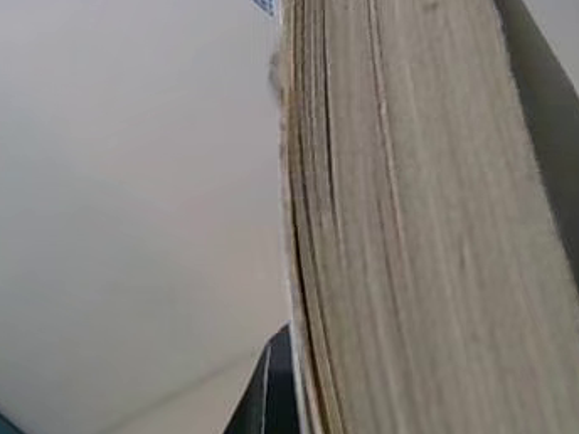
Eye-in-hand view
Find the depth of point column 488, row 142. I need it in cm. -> 7.7 cm
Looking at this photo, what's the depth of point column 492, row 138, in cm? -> 7.7 cm
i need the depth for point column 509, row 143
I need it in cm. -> 7.7 cm
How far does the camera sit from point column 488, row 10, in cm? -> 8.4 cm
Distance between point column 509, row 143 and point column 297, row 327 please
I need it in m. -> 0.032 m
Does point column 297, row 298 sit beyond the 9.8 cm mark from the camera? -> nope
